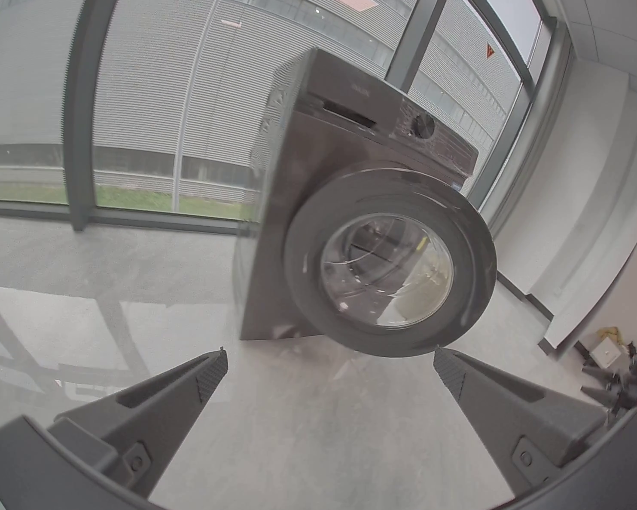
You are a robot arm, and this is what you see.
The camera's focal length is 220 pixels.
**How much farther from the viewer is pixel x=192, y=92 than pixel x=318, y=281? Reply in plain English.**
The gap is 201mm.

**How much farther from the viewer is pixel x=324, y=338 than pixel x=319, y=255? Reply in plain English.**
The gap is 346mm.

**How much farther from the viewer is pixel x=249, y=71 than pixel x=294, y=164? Reply in plain English.**
The gap is 376mm.

**For this image, determine the depth of pixel x=454, y=66. Reply in plain English.**
Maybe 1006mm.

